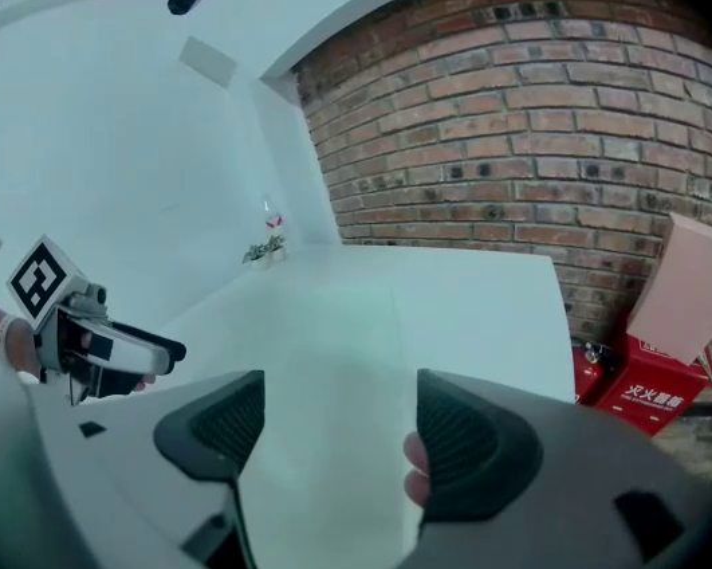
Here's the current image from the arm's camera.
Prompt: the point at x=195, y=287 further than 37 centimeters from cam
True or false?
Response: True.

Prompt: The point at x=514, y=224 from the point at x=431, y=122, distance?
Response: approx 36.5 centimeters

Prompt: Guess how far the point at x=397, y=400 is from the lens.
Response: The camera is 20.2 centimeters from the point at x=397, y=400.

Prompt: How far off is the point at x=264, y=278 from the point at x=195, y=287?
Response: Close to 28.3 centimeters.

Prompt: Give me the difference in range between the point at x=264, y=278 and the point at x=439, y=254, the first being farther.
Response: About 11.9 centimeters further away.

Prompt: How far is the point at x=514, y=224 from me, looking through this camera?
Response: It's 49.3 centimeters away.

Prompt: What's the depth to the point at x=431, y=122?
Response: 46.4 centimeters from the camera.

